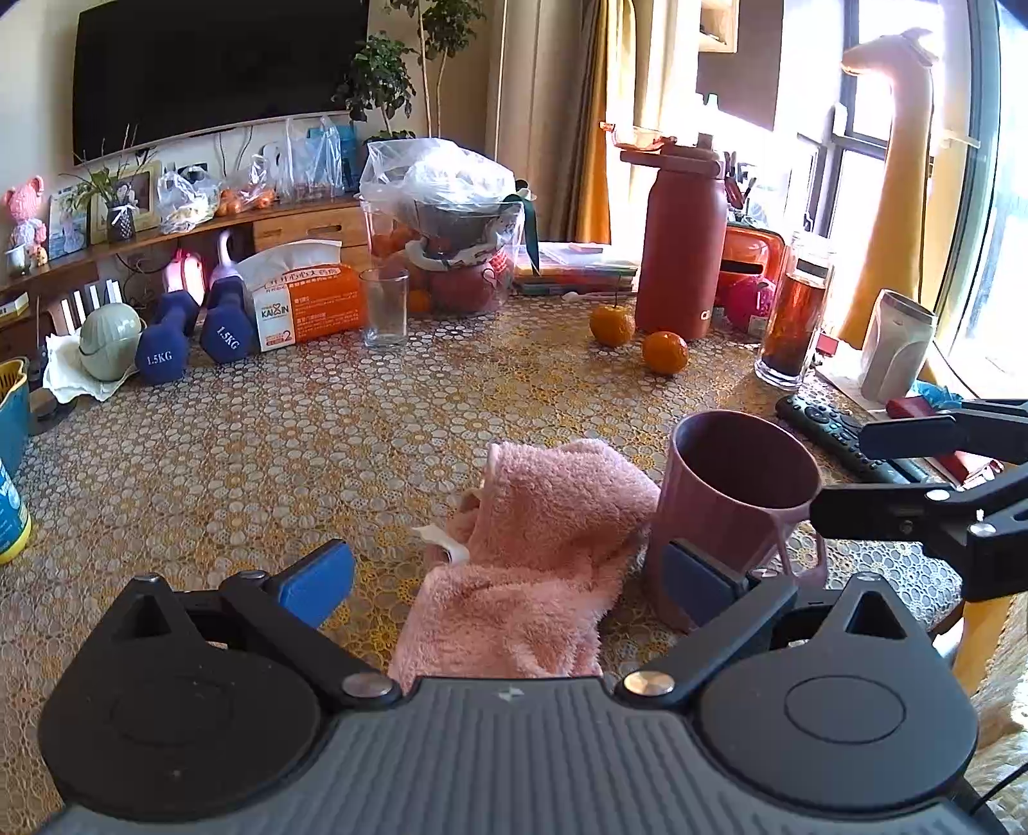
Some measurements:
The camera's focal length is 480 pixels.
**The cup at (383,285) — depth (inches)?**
18.8 inches

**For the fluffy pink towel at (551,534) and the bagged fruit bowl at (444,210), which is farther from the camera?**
The bagged fruit bowl

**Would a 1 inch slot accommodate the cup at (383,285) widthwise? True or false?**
False

